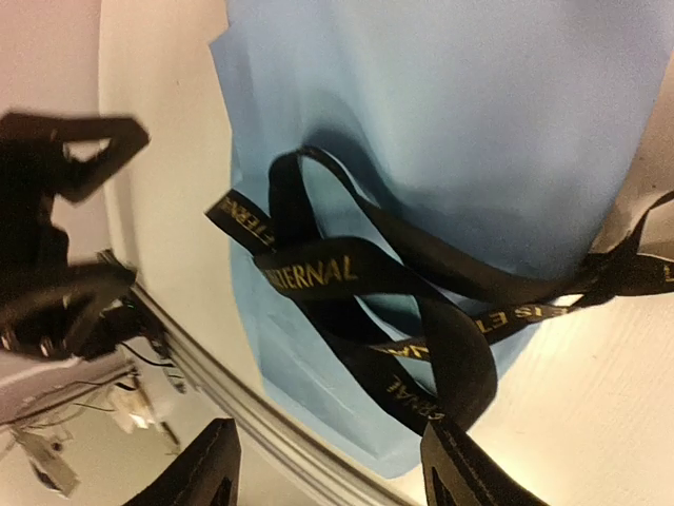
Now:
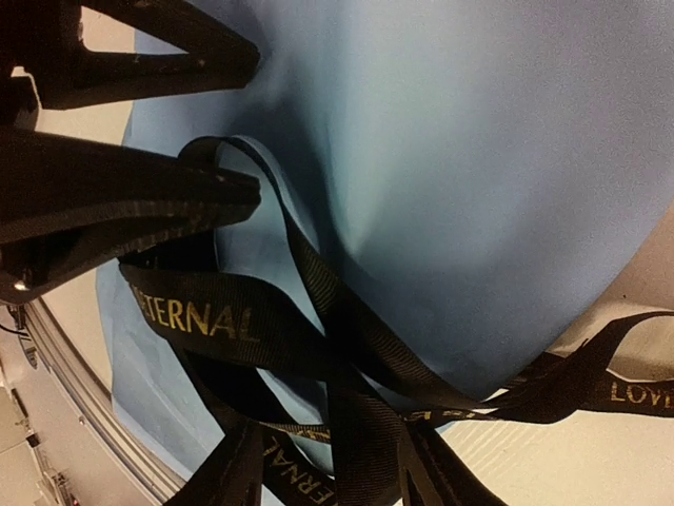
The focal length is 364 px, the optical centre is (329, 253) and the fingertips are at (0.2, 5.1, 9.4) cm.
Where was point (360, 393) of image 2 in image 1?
[441, 302]
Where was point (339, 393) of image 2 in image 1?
[426, 305]
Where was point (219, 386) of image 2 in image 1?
[339, 328]
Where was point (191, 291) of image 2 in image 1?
[306, 255]
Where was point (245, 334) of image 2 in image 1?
[348, 275]
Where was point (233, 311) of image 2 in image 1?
[337, 261]
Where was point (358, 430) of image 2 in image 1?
[449, 330]
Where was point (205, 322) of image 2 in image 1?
[321, 275]
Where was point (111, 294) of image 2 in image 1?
[249, 292]
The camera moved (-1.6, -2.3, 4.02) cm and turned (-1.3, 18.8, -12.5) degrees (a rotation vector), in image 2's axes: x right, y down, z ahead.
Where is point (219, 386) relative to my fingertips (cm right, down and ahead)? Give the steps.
In image 1: (339, 328)
Lens distortion: too large to triangulate
Estimated depth ≈ 12.2 cm
Right of the camera ≈ -4.0 cm
Down from the camera ≈ 4.8 cm
Offset = (right, down, depth) − fingertips = (-4.0, 4.8, 12.2) − (0.2, 5.1, 9.4) = (-4.2, -0.3, 2.8) cm
Would closing now pinch that exact spot? no
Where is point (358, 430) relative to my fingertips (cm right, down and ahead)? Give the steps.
In image 1: (449, 330)
Lens distortion: too large to triangulate
Estimated depth ≈ 9.9 cm
Right of the camera ≈ 0.9 cm
Down from the camera ≈ 5.3 cm
Offset = (right, down, depth) − fingertips = (0.9, 5.3, 9.9) − (0.2, 5.1, 9.4) = (0.7, 0.2, 0.5) cm
Would closing now pinch that exact spot? yes
